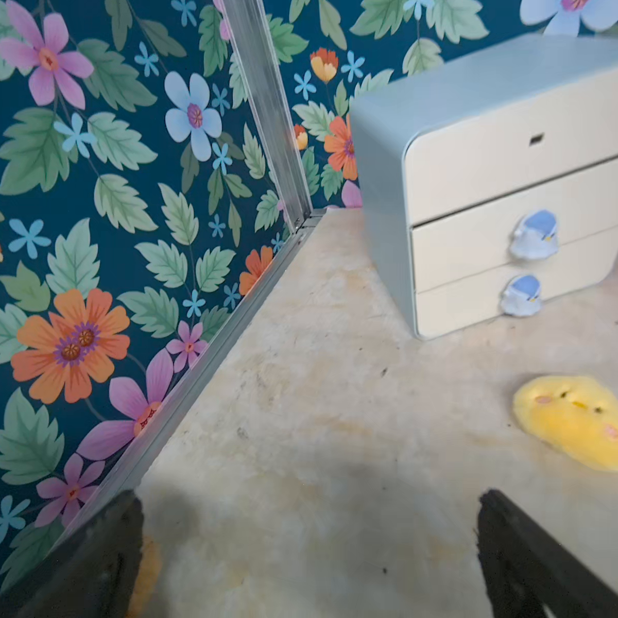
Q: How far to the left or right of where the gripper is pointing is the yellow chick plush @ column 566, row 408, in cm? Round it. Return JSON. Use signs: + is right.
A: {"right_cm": 15}
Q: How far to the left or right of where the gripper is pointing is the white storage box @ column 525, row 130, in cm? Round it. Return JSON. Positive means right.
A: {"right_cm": 13}
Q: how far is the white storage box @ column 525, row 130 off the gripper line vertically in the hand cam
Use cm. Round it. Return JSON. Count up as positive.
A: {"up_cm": 8}
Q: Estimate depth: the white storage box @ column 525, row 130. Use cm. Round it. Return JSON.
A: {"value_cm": 21}
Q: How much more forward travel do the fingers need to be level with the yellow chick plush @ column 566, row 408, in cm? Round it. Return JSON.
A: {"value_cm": 10}
